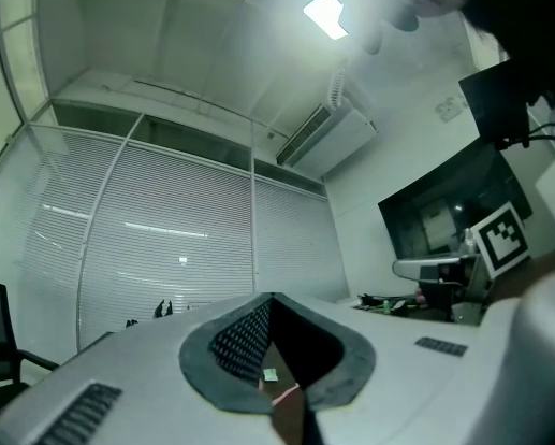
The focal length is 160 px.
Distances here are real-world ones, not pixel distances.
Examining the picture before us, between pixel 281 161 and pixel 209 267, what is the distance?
162.6 cm

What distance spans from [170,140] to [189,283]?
4.494 ft

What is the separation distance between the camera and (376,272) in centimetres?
171.2

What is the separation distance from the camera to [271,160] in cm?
204.4

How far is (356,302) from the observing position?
4.684 ft

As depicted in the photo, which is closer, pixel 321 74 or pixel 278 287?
pixel 278 287

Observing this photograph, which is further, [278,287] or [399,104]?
[399,104]

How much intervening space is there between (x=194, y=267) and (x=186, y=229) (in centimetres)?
30.0

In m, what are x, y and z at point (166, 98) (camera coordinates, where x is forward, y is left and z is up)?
(1.417, 1.353, 1.511)

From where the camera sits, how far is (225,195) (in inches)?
58.32

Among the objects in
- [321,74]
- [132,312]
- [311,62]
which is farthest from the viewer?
[321,74]

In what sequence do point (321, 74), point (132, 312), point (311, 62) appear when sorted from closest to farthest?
1. point (132, 312)
2. point (311, 62)
3. point (321, 74)

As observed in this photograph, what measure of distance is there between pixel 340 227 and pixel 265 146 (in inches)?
61.03

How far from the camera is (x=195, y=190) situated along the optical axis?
4.323 ft

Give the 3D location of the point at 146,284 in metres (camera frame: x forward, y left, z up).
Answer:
(0.871, 0.867, -0.428)

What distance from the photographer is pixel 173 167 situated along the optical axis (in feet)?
4.111

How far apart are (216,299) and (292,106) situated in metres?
2.550

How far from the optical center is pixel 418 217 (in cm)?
123.8

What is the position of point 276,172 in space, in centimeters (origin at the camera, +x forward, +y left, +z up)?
(204.0, 1.1, 64.9)

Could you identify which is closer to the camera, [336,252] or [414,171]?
[414,171]

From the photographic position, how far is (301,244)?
5.888ft

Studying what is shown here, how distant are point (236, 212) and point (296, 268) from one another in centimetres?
82.7

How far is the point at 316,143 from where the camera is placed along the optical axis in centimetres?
186.9
